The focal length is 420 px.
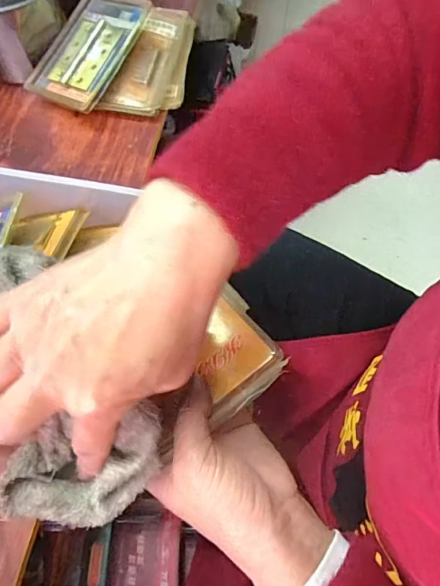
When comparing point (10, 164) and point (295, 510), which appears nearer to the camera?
point (295, 510)

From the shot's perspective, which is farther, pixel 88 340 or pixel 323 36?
pixel 323 36

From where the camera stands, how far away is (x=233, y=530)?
0.220m

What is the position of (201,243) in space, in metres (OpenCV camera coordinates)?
(-0.008, -0.022, 0.185)

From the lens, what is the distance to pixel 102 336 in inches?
7.19

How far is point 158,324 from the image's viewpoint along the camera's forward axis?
0.186 m

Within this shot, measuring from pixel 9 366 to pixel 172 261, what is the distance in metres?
0.093

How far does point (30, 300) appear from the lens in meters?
0.201

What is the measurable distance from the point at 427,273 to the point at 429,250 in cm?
2.9

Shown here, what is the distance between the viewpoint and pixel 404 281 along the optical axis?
0.506 meters

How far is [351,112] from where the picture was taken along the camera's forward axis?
8.28 inches

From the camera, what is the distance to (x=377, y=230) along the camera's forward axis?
508 millimetres

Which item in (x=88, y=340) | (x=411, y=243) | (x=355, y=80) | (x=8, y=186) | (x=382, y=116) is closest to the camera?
(x=88, y=340)

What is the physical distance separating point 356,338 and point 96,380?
1.103ft

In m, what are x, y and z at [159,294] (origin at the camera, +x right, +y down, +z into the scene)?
(-0.027, 0.001, 0.183)

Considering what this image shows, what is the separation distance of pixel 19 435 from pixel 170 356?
3.24 inches

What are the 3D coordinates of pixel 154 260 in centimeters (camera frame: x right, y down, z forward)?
(-2.9, -1.4, 18.4)

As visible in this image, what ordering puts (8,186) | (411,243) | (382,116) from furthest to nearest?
(411,243) > (8,186) > (382,116)

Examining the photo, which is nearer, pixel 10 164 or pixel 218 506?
pixel 218 506

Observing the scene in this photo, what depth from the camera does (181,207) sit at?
18.4cm

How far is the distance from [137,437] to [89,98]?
47.9 cm

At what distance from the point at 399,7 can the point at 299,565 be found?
30.1cm

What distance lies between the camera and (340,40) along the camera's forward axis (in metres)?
0.216
